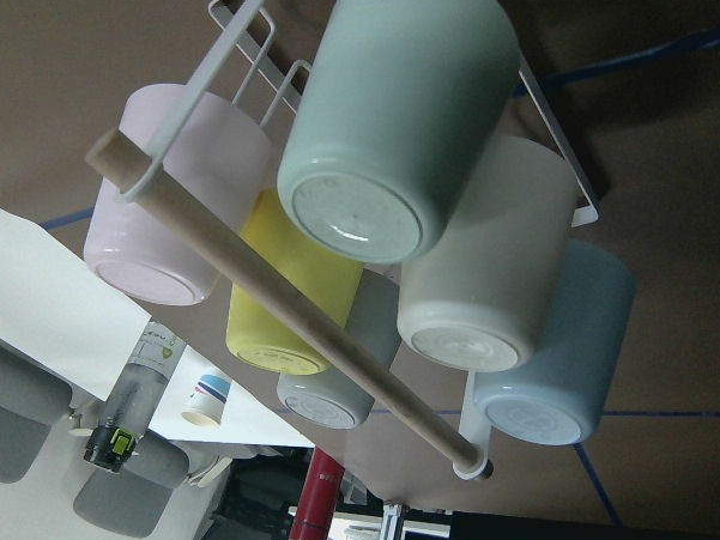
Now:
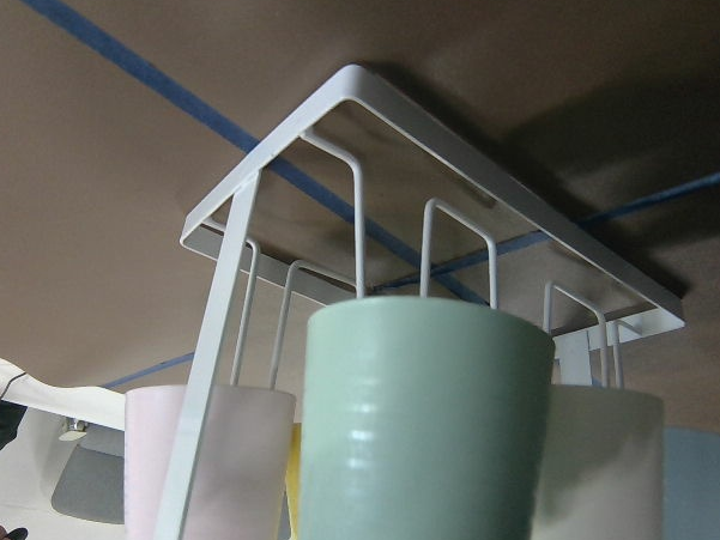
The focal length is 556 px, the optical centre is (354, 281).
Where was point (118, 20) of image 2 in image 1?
out of view
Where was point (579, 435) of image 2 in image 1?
[515, 169]
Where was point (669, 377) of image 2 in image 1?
hidden
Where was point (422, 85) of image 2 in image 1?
out of view
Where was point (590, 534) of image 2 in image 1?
[507, 235]
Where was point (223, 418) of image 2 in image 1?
[217, 125]
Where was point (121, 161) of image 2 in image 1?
out of view
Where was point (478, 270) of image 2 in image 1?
hidden
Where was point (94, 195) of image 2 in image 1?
out of view
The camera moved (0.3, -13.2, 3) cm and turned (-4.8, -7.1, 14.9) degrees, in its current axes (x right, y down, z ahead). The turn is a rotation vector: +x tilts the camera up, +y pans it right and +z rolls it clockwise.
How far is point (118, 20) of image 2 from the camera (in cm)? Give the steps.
In image 1: out of view, so can't triangulate
Depth by eye ≈ 17.4 cm
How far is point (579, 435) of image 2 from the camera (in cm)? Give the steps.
In image 1: (515, 169)
Lens distortion: small
Corrected for the turn = (515, 169) rotated by (4.8, 7.1, -14.9) degrees = (554, 64)
Disparity in y = 64 - 435 = -371 px
Pixels from centre = 64 - 281 = -217 px
Depth = (focal length * move down - pixels from centre * move ahead) / disparity = (556 * (-13.2) - (-217) * 3) / (-371) = (-7339.2 - (-651)) / (-371) = -6688.2 / (-371) = 18.0 cm
